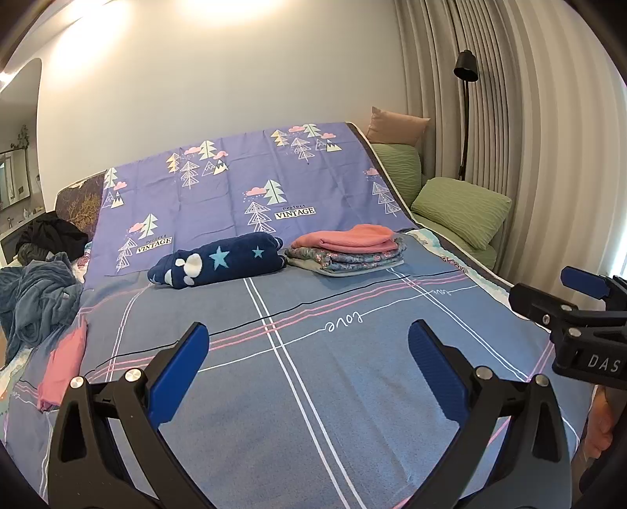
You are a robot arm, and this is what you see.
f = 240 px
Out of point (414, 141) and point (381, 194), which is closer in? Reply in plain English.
Point (381, 194).
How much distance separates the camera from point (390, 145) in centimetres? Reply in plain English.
Looks like 128.7 cm.
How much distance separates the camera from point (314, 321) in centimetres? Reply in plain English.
Depth: 38.6 cm.
